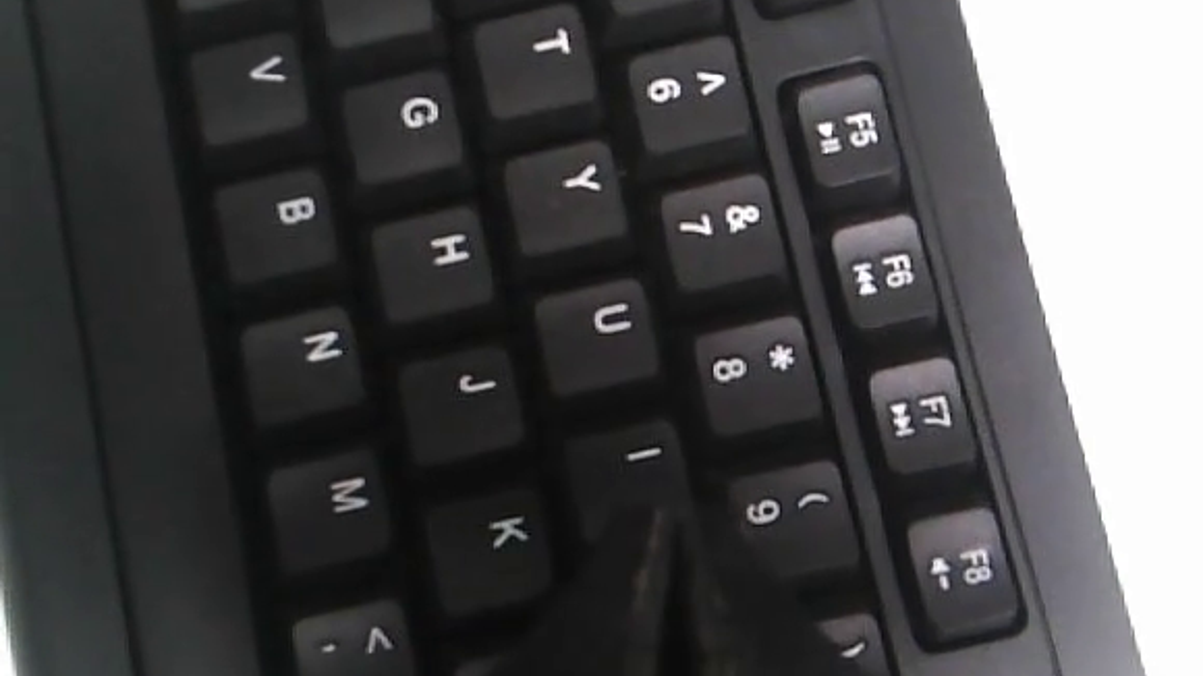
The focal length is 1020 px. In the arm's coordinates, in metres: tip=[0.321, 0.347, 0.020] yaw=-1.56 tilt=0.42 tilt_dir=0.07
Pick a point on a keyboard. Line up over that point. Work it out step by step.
Keyboard: at (490, 216)
Spot straight below the gripper: (674, 613)
Offset right in the picture ≈ -0.025 m
Offset up in the picture ≈ 0.052 m
Picture right, in the arm's axes = (cos(yaw), sin(yaw)) = (cos(-1.56), sin(-1.56)) = (0.011, -1.000)
Picture up, in the arm's axes = (-sin(yaw), cos(yaw)) = (1.000, 0.011)
Move = offset right × picture right + offset up × picture up = -0.025 × (0.011, -1.000) + 0.052 × (1.000, 0.011) = (0.052, 0.026) m
Goal = tip + move = (0.321, 0.347) + (0.052, 0.026) = (0.373, 0.373) m
Length of the move = √(0.052² + 0.026²) = 0.058 m
Lined up before the move (within 0.02 m)? 0.058 ≥ 0.02, so no
